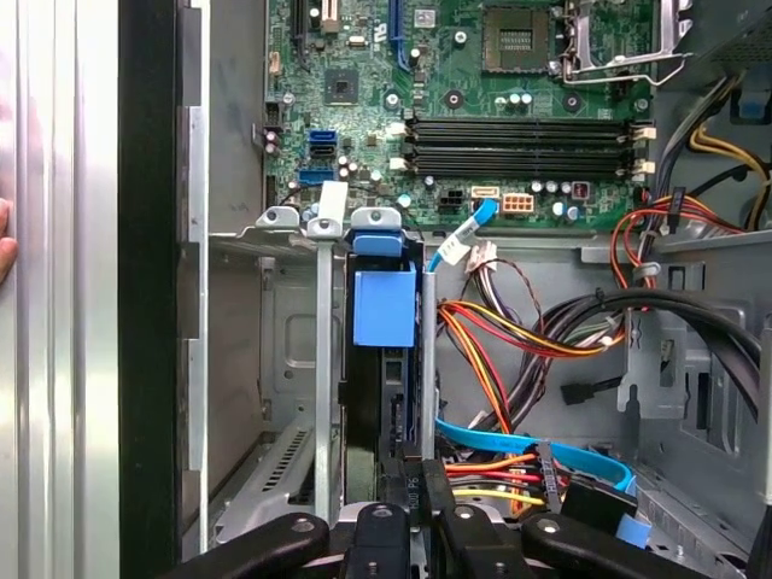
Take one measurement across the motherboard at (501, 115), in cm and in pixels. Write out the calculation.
True span ~ 24.2 cm
Endpoints: (265, 115), (648, 115)
Span in the image = 648 - 265 = 383 px
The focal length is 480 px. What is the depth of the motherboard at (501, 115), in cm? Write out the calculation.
Distance = focal length * true span / span in the image = 480 * 24.2 / 383 = 30.3 cm
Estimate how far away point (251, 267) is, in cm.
29.2
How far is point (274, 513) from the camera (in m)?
0.20
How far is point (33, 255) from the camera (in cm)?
32.9
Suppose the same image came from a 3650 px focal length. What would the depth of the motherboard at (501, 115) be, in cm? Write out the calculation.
Distance = focal length * true span / span in the image = 3650 * 24.2 / 383 = 230.6 cm
